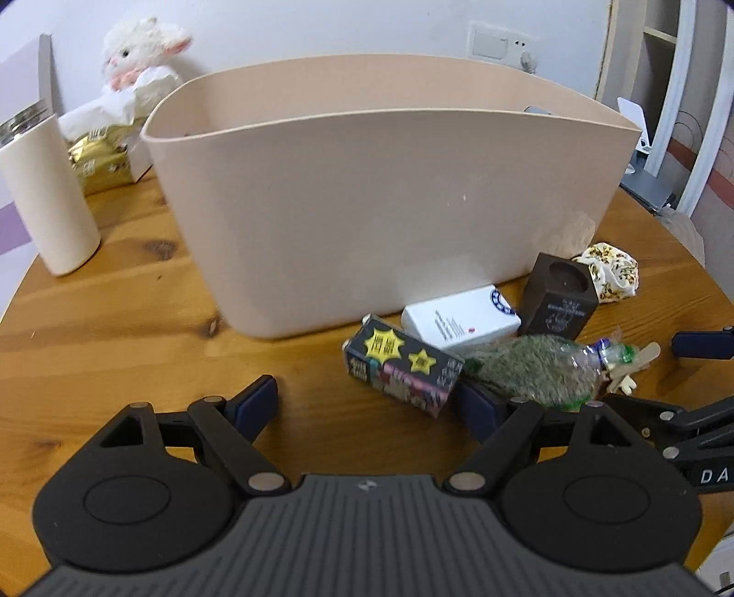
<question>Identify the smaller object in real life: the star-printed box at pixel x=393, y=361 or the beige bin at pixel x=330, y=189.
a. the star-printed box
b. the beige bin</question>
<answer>a</answer>
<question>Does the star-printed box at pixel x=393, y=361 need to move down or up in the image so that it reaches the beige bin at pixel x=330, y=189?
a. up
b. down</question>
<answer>a</answer>
